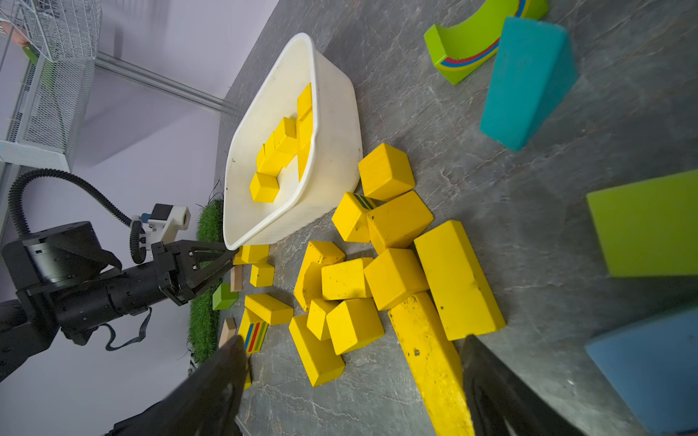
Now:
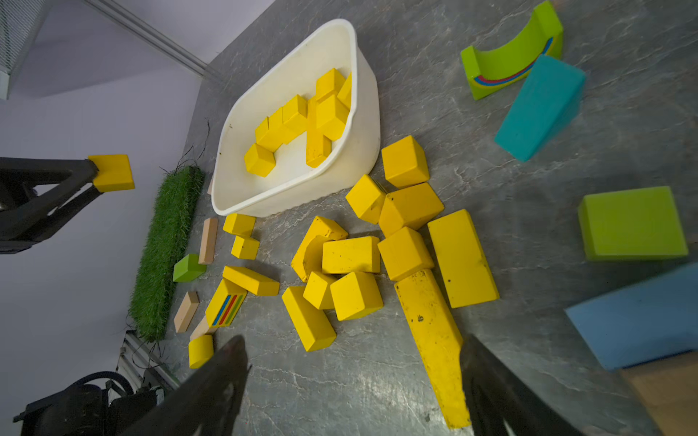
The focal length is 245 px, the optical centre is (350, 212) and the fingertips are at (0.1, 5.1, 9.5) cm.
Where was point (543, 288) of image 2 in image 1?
[558, 312]
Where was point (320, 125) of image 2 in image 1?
[304, 145]
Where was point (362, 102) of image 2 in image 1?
[328, 117]
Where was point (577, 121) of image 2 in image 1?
[580, 87]
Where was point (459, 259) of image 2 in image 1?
[449, 281]
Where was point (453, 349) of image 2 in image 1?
[453, 391]
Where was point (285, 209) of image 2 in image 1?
[289, 234]
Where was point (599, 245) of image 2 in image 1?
[613, 261]
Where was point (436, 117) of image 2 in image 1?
[415, 113]
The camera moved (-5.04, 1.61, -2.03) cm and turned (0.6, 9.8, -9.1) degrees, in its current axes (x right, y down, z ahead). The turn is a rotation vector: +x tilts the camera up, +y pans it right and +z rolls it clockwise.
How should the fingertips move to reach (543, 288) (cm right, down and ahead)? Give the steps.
Match in image 1: (558, 312)
Lens distortion: small
Without the rotation = (558, 312) rotated by (-0.6, -9.8, 9.1) degrees = (480, 329)
Parallax in x = 480 - 543 = -63 px
Pixels from centre = 480 - 350 = 130 px
Depth = (focal length * move right - pixels from centre * move ahead) / parallax = (245 * (-5.04) - 130 * (-2.03)) / (-63) = (-1234.8 - (-263.9)) / (-63) = -970.9 / (-63) = 15.4 cm
Right of the camera ≈ 12.2 cm
Down from the camera ≈ 4.5 cm
Offset = (right, down, depth) - fingertips = (12.2, 4.5, 15.4) - (0.1, 5.1, 9.5) = (12.1, -0.6, 5.9) cm
Is that point where the fingertips would close? no
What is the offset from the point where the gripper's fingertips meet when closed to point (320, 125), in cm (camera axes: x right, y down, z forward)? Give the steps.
Match in image 1: (304, 145)
Lens distortion: small
Without the rotation = (304, 145) rotated by (-0.6, -9.8, 9.1) degrees = (271, 135)
Parallax in x = 271 - 320 = -49 px
Pixels from centre = 271 - 350 = -79 px
Depth = (focal length * move right - pixels from centre * move ahead) / parallax = (245 * (-5.04) - (-79) * (-2.03)) / (-49) = (-1234.8 - 160.37) / (-49) = -1395.17 / (-49) = 28.5 cm
Right of the camera ≈ -3.4 cm
Down from the camera ≈ -9.4 cm
Offset = (right, down, depth) - fingertips = (-3.4, -9.4, 28.5) - (0.1, 5.1, 9.5) = (-3.5, -14.5, 19.0) cm
Is that point where the fingertips would close? no
